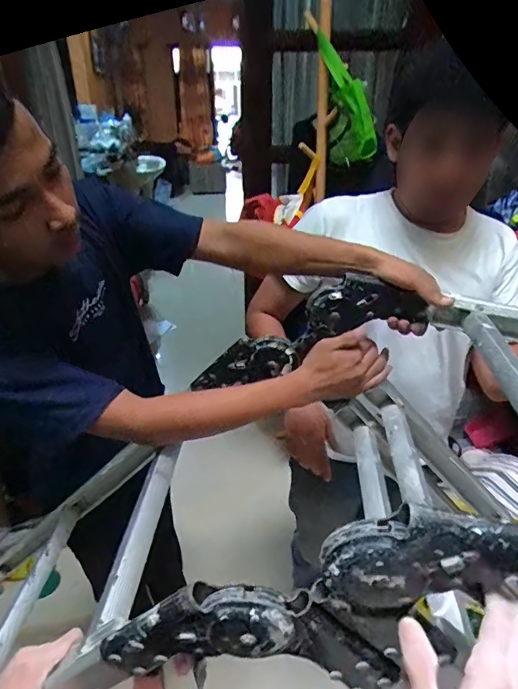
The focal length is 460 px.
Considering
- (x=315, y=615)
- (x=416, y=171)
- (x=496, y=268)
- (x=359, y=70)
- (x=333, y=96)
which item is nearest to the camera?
(x=315, y=615)

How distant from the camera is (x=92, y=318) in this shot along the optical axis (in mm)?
745

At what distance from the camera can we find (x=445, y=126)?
67.9 cm

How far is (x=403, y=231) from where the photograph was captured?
2.819ft

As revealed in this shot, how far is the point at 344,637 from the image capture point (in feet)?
1.20

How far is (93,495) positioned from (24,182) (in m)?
0.62

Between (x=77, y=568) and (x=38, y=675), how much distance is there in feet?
3.96

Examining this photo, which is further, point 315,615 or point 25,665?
point 25,665

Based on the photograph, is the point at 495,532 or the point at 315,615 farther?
the point at 315,615

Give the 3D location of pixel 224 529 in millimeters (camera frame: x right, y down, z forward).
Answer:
(-102, 541, 1355)

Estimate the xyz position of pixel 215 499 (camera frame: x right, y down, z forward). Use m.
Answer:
(-0.122, 0.434, 1.298)

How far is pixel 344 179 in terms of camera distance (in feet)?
4.42

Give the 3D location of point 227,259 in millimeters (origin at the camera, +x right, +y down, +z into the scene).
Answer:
(-53, -141, 767)

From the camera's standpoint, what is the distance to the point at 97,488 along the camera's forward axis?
868mm

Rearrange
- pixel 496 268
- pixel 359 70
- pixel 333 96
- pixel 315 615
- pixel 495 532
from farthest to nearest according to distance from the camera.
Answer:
pixel 359 70
pixel 333 96
pixel 496 268
pixel 315 615
pixel 495 532

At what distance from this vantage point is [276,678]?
124.1cm

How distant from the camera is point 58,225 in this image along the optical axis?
55.2 centimetres

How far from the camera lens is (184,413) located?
0.64 metres

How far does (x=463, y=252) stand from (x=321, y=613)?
70.4 centimetres

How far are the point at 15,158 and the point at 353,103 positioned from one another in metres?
1.02

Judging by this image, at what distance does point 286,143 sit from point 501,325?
4.457 feet

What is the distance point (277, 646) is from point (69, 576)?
1.42 m

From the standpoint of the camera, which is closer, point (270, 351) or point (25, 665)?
point (25, 665)
